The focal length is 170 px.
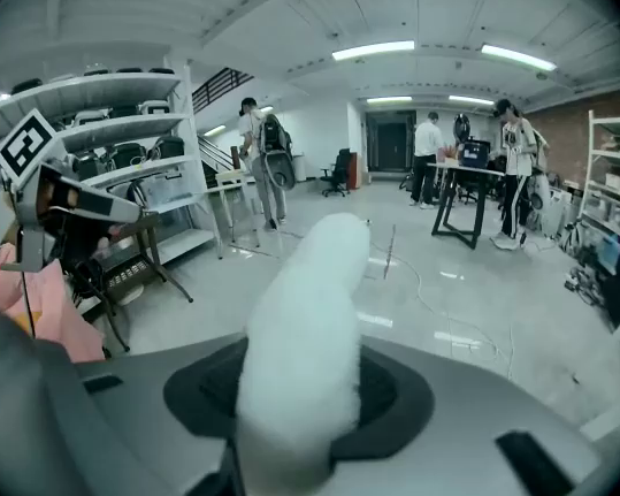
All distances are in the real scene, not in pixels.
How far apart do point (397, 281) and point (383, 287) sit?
0.412 ft

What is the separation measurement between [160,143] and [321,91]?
4595mm

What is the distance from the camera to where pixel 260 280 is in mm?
1276

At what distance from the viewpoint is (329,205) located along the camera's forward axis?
126.24 inches

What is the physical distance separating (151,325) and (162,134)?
2.086 meters

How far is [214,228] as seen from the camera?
176.0 cm

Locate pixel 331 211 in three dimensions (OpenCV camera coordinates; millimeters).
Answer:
(366, -611, 2840)

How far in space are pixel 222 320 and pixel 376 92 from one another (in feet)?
20.618

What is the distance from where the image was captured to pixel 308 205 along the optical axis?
3.354m

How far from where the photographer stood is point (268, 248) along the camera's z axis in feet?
5.818

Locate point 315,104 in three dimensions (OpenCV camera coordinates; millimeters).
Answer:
(214, -3996, 4017)

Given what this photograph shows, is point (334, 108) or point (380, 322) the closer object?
point (380, 322)

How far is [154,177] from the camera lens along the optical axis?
50.32 inches

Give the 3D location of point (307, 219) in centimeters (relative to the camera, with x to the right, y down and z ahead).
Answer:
(-3.2, -42.4, 253.3)

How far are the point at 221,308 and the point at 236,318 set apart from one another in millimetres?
154

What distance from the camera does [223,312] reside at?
0.985m

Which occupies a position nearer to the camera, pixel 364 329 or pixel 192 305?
pixel 364 329

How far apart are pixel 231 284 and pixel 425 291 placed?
1.376m

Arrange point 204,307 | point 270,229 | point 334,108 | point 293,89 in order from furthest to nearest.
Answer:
point 334,108 > point 293,89 > point 270,229 > point 204,307

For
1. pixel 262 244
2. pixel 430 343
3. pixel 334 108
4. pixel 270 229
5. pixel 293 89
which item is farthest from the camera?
pixel 334 108

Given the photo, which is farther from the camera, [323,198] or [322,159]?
[322,159]

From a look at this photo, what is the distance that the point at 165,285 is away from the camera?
124.4cm

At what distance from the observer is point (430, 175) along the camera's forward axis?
246.3 centimetres
